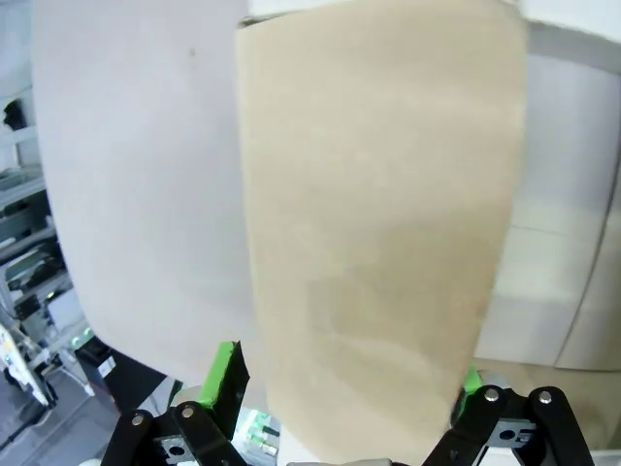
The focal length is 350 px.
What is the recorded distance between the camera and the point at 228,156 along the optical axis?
0.939 feet

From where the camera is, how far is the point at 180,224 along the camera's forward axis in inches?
13.28

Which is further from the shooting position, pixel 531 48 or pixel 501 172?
pixel 531 48

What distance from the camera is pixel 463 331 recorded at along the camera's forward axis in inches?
3.83

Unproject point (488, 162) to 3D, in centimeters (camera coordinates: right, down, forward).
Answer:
(4.4, -1.9, 7.8)

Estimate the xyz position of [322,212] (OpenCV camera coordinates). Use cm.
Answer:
(0.4, -1.0, 13.0)

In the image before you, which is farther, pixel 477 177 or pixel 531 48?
pixel 531 48

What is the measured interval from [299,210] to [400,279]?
5.1 cm

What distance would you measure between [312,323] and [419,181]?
0.088m

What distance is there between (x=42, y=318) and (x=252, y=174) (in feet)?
6.816

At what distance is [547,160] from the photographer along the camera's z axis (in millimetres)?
197

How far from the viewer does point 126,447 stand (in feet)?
0.254

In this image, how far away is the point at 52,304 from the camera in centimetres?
155.0

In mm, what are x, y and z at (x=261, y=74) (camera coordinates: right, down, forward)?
(-20, -68, 134)

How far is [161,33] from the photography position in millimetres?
259

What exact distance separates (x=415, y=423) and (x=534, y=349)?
19.8cm

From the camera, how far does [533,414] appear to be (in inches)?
3.04

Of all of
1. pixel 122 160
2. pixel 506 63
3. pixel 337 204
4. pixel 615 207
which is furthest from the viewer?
pixel 122 160

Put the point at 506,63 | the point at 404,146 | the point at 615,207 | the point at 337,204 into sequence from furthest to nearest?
the point at 615,207 → the point at 337,204 → the point at 404,146 → the point at 506,63

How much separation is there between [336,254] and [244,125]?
73 mm

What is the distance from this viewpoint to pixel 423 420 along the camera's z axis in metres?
0.119

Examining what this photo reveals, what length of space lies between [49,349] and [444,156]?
2.008 meters

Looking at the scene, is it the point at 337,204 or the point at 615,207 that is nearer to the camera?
the point at 337,204
